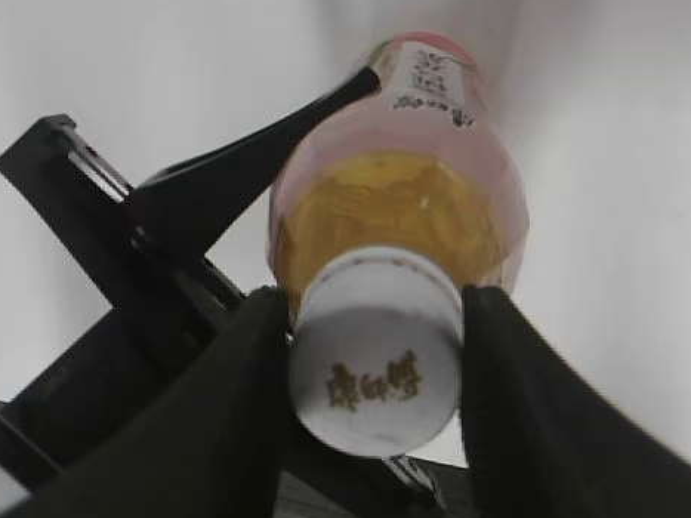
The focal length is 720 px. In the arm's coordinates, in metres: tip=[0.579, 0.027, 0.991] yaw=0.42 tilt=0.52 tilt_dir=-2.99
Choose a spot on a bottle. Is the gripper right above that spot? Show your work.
Bottle: pixel (397, 190)
Where the gripper would land: (378, 343)
Error right in the image ≈ -0.006 m, after correcting for the viewing angle (in raw pixels, the point is right of the landing spot)
Error up in the image ≈ 0.020 m
Image right, in the arm's axes = (cos(yaw), sin(yaw)) = (cos(0.42), sin(0.42)) = (0.913, 0.408)
Image up, in the arm's axes = (-sin(yaw), cos(yaw)) = (-0.408, 0.913)
Move = error right × image right + error up × image up = -0.006 × (0.913, 0.408) + 0.020 × (-0.408, 0.913) = (-0.014, 0.016) m
Target = tip + move = (0.579, 0.027) + (-0.014, 0.016) = (0.565, 0.043) m
Length of the move = √((-0.014)² + 0.016²) = 0.021 m
Lined up (within 0.02 m)? 0.021 ≥ 0.02, so no
